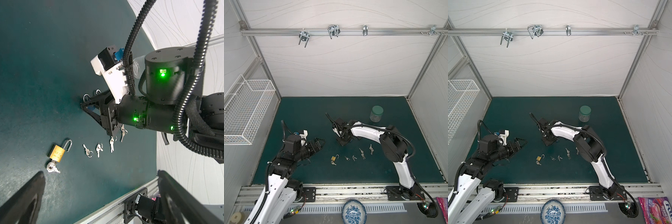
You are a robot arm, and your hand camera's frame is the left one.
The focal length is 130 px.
How far apart are the jaw tips and the brass padlock @ 57,153, in m?

Around 0.18 metres.

Please say if the key @ 52,167 is on the left or right of the tool.

Left.

Guess how far the key @ 52,167 is from the lens. Answer in m.

Around 0.24 metres.

